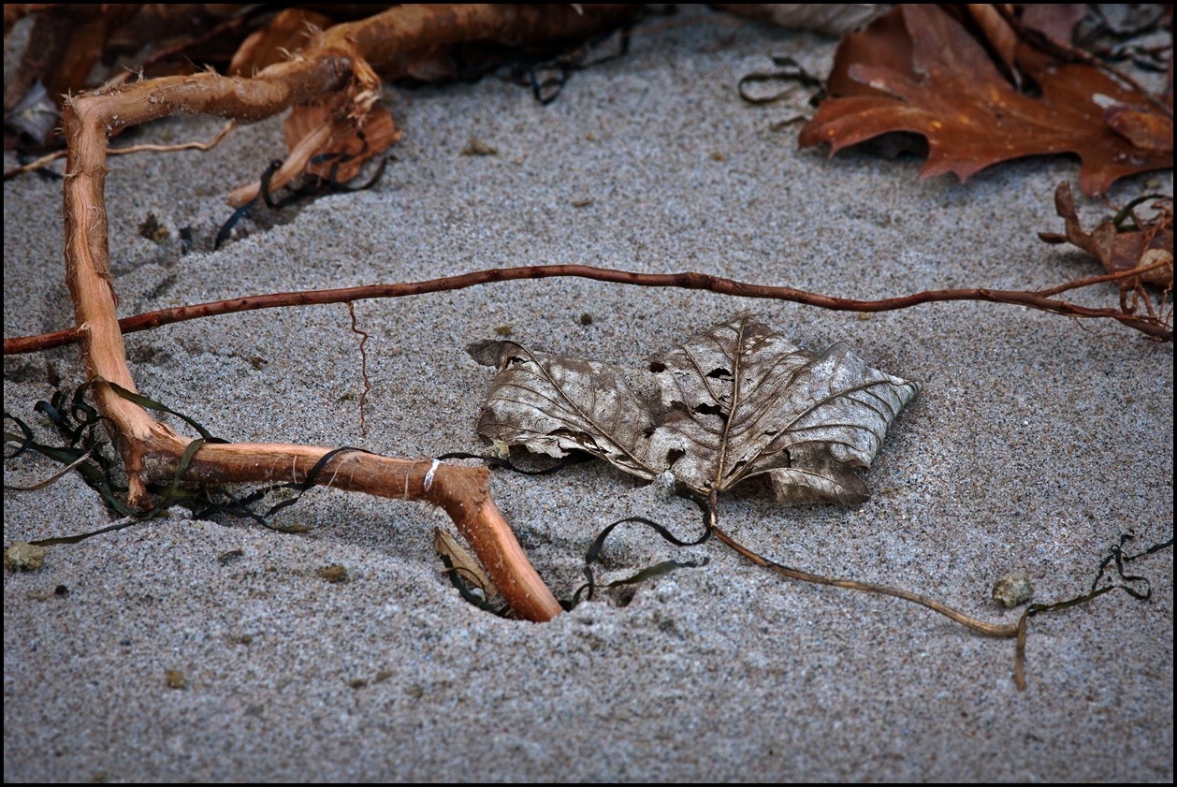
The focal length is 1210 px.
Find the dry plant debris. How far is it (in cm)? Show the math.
Location: (705, 411)
Edge pixels: (486, 400), (889, 421)
Size in pixels = √((889 - 486)² + (421 - 400)²) = 404 px
True size ≈ 12.5 cm
Depth = focal length × true size / size in pixels = 1210 × 12.5 / 404 = 37.4 cm
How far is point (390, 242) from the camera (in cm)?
45.5
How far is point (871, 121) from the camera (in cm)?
49.9
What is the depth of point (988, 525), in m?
0.355
